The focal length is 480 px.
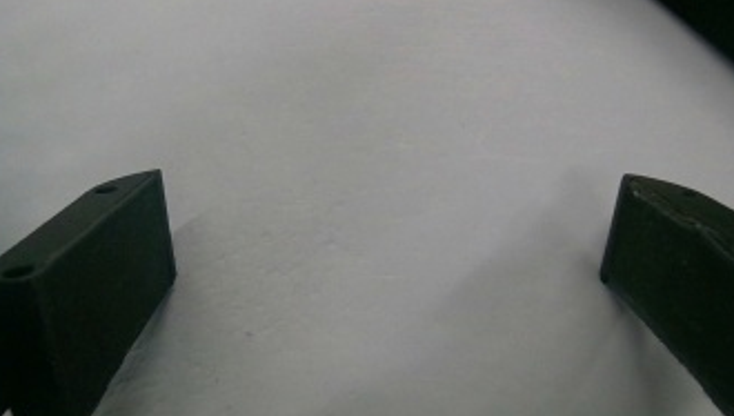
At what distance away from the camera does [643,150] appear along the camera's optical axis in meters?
0.117

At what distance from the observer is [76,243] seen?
0.211ft

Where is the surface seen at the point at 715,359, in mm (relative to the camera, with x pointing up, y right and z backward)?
(-21, 48, -67)

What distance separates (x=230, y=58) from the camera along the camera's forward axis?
0.402ft

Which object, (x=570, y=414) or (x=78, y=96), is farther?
(x=78, y=96)

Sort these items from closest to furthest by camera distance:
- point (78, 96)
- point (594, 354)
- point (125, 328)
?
1. point (125, 328)
2. point (594, 354)
3. point (78, 96)

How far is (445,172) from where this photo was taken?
0.112 meters

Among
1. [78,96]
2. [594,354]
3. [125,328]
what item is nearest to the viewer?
[125,328]

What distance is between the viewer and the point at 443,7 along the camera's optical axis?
0.436 ft

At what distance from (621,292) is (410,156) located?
5.2 centimetres

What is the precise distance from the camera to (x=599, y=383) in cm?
9.4

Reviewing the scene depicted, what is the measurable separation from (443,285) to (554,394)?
0.095ft

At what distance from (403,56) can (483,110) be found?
25mm

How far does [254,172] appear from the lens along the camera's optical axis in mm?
109

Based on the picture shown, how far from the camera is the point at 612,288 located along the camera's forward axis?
9.9 centimetres

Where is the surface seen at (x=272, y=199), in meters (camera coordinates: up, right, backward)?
(0.002, -0.021, -0.107)

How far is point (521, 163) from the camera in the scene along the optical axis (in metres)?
0.113

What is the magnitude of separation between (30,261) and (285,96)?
0.072 metres

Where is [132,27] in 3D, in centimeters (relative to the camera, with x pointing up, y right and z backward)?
(4.8, -6.2, -12.5)

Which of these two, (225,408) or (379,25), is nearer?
(225,408)

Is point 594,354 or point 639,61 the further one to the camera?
point 639,61

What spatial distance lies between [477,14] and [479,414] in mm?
101

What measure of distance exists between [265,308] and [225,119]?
0.047 meters
